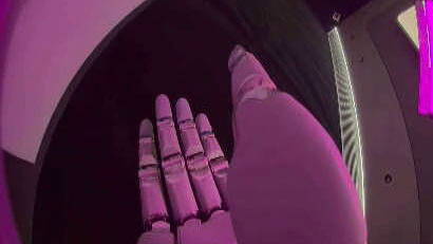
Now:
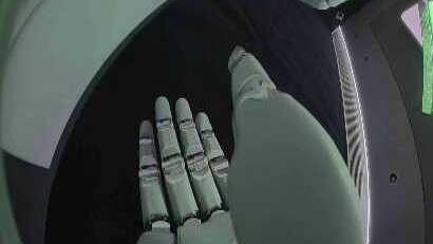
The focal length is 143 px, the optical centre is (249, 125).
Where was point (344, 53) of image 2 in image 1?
[340, 54]
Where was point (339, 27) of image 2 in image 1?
[335, 28]
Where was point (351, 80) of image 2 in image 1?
[346, 82]
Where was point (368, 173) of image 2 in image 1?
[362, 173]
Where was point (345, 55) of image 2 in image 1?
[341, 56]
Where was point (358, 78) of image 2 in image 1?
[354, 79]
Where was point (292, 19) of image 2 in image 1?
[287, 19]
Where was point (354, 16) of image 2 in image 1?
[350, 17]
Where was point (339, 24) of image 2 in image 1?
[335, 25]
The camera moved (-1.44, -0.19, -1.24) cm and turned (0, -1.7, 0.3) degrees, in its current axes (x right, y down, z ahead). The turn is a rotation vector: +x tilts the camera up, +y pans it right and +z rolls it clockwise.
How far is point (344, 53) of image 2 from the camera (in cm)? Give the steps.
Same point in image 1: (340, 54)
Lens distortion: too large to triangulate
Estimated depth ≈ 191.4 cm
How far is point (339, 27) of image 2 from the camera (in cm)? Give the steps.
Same point in image 1: (335, 28)
Lens distortion: too large to triangulate
Estimated depth ≈ 218.9 cm
